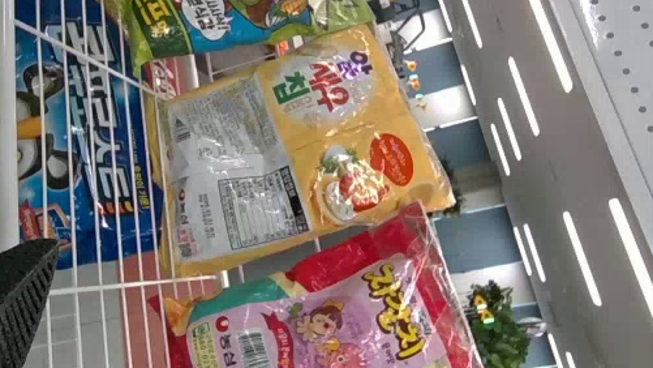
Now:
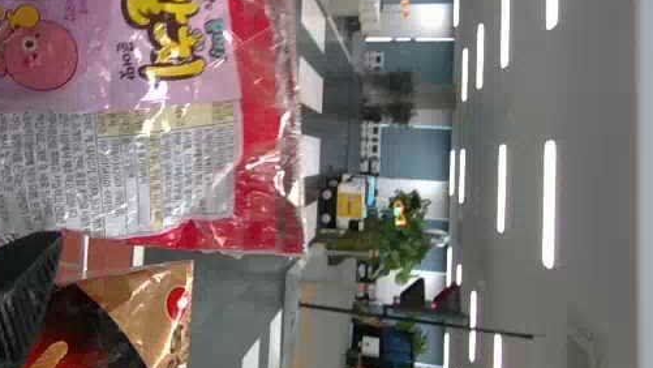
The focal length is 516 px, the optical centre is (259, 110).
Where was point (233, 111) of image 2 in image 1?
[445, 362]
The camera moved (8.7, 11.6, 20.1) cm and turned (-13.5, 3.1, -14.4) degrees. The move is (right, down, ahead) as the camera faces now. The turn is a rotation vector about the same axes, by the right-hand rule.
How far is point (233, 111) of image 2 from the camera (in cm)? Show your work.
In image 1: (445, 362)
Lens distortion: small
With the camera's turn undone = (445, 362) rotated by (13.5, -3.1, 14.4) degrees = (353, 253)
Parallax in y = 253 − 111 = 142 px
Pixels from centre = 253 − 110 = 143 px
Depth = (focal length × move down − pixels from centre × move ahead) ÷ parallax = (516 × 11.6 − 143 × 20.1) ÷ 142 = (5985.6 − 2874.3) ÷ 142 = 3111.3 ÷ 142 = 21.9 cm
